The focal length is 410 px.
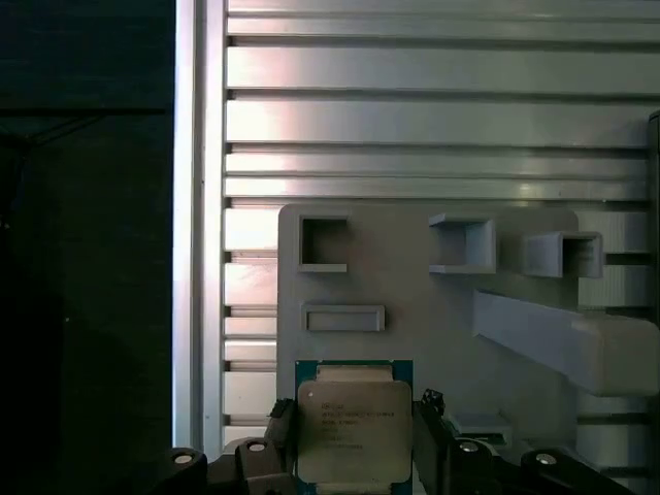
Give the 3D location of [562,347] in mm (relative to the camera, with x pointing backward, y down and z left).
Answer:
(-177, 41, -102)

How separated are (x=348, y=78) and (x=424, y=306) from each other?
0.17 m

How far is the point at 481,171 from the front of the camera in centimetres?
30.0

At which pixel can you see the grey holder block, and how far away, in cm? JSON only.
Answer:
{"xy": [413, 310], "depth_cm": 29.3}

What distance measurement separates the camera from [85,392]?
112.1 centimetres

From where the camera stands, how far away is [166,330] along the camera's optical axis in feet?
3.68

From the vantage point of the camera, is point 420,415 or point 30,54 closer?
point 420,415

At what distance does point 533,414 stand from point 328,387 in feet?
0.71

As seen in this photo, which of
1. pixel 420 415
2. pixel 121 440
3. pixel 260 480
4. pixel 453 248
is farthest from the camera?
pixel 121 440

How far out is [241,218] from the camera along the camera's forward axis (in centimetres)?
29.9

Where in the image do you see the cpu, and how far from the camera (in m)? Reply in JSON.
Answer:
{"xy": [353, 434], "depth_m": 0.151}

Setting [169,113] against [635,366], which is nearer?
[635,366]

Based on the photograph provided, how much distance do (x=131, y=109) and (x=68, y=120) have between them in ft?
0.53

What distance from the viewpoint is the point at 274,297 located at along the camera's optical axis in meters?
0.30

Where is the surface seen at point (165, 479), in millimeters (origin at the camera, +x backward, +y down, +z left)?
(-94, 53, 38)

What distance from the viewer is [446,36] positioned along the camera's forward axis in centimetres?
29.9

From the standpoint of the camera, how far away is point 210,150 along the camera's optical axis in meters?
0.30

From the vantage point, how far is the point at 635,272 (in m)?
0.30

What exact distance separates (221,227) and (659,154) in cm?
31.7
